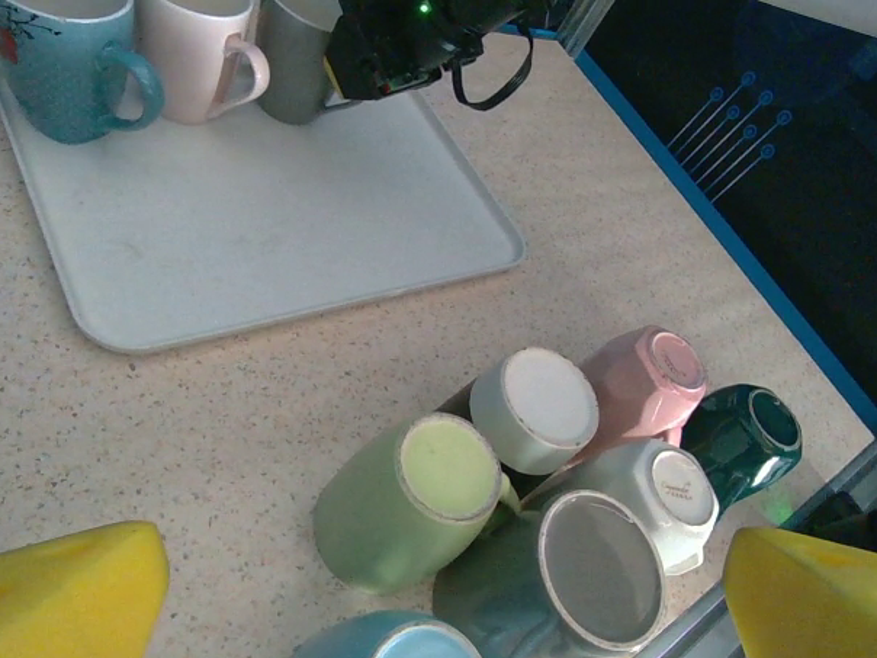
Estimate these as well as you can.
<question>If a marble started at the light blue mug at 66,54 and rolled straight toward the left edge of the photo, would it cross the photo's centre line?</question>
<answer>No</answer>
<question>If I drag the green mug at 414,497 straight toward the light blue mug at 66,54, which way does it move in the image, right or left?</question>
<answer>Left</answer>
<question>Assuming the lens faces south, is the green mug at 414,497 east or west of the dark grey mug at 562,587?</question>
<answer>East</answer>
